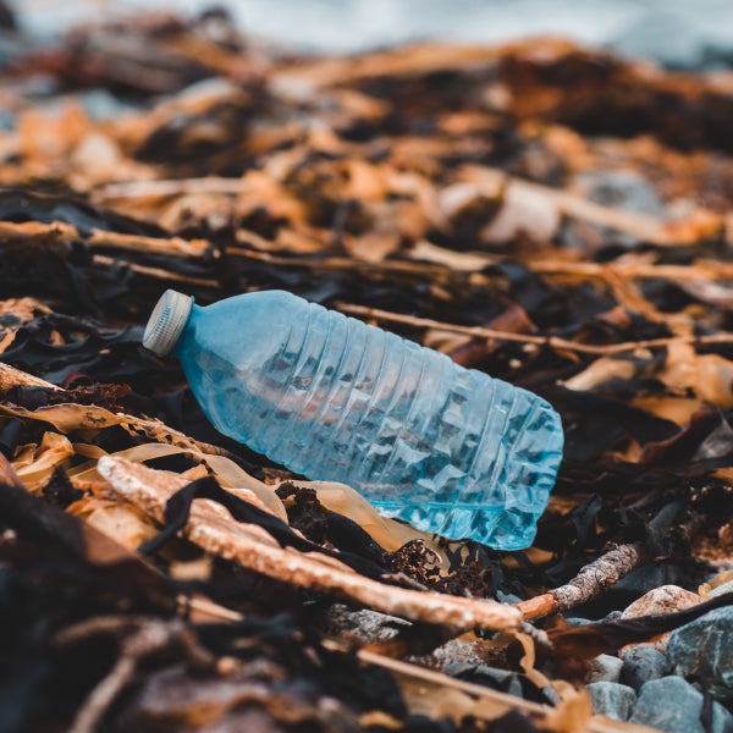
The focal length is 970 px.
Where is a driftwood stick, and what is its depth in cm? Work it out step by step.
Location: (587, 582)
Endpoints: (524, 617), (645, 549)
Apparent size = sqrt((645 - 524)**2 + (617 - 549)**2) = 139 px
Actual size ~ 6.0 cm
Distance = focal length * actual size / apparent size = 970 * 6.0 / 139 = 41.9 cm
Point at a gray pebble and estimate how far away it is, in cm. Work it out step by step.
Location: (643, 666)
Endpoints: (621, 677), (663, 655)
Apparent size = sqrt((663 - 621)**2 + (677 - 655)**2) = 47 px
Actual size ~ 1.9 cm
Distance = focal length * actual size / apparent size = 970 * 1.9 / 47 = 39.2 cm
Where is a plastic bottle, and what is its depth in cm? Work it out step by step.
Location: (367, 412)
Endpoints: (150, 317), (546, 492)
Apparent size = sqrt((546 - 150)**2 + (492 - 317)**2) = 433 px
Actual size ~ 20.8 cm
Distance = focal length * actual size / apparent size = 970 * 20.8 / 433 = 46.6 cm
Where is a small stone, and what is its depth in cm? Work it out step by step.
Location: (660, 606)
Endpoints: (618, 651), (684, 589)
Apparent size = sqrt((684 - 618)**2 + (651 - 589)**2) = 91 px
Actual size ~ 3.8 cm
Distance = focal length * actual size / apparent size = 970 * 3.8 / 91 = 40.5 cm
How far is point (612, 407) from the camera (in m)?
0.519
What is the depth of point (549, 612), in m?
0.395
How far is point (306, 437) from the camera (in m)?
0.461
